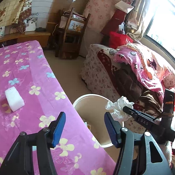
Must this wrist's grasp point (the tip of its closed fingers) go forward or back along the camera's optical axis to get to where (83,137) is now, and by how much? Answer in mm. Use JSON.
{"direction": "forward", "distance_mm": 46}

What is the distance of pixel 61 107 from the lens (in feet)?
0.693

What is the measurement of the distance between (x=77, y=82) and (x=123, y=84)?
61.0 cm

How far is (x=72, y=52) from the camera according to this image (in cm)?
133.0

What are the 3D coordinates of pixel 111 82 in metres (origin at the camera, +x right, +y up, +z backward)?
(0.199, 0.040, -0.678)

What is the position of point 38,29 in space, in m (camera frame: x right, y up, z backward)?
(-0.841, 1.033, -0.983)

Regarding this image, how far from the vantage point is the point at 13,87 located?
6.11 inches

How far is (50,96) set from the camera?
0.224 meters

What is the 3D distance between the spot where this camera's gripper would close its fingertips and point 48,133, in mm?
70

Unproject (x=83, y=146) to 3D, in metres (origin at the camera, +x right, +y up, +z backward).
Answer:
(-0.008, -0.137, -0.156)

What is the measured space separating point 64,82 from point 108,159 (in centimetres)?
89.1

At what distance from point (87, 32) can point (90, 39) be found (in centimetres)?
15.9

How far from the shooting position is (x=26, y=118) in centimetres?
14.7

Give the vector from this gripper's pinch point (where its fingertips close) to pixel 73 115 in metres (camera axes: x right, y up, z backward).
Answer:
(-0.031, -0.033, -0.083)

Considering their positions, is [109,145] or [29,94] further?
[109,145]

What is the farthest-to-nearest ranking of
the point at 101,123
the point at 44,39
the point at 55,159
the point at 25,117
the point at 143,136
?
1. the point at 44,39
2. the point at 101,123
3. the point at 25,117
4. the point at 55,159
5. the point at 143,136

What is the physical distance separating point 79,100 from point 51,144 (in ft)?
1.023

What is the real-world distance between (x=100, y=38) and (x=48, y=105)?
158.5cm

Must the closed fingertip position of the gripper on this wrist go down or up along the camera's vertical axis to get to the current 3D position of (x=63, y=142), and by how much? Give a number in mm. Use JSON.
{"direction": "down", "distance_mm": 79}

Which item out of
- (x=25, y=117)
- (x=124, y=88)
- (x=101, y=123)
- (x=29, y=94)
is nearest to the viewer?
(x=25, y=117)

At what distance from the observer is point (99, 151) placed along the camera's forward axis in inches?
6.23

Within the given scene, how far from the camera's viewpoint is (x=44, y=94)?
218mm

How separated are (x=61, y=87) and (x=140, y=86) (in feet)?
1.877

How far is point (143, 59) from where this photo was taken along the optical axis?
55.8cm

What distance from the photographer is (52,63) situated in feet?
3.723

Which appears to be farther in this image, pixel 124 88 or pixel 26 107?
pixel 124 88

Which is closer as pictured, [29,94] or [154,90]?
[29,94]
